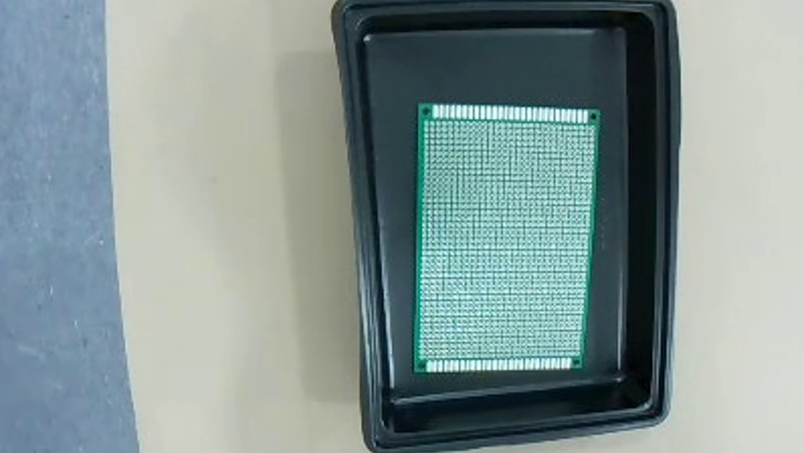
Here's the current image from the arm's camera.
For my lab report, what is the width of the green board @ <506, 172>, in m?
Just about 0.079 m.
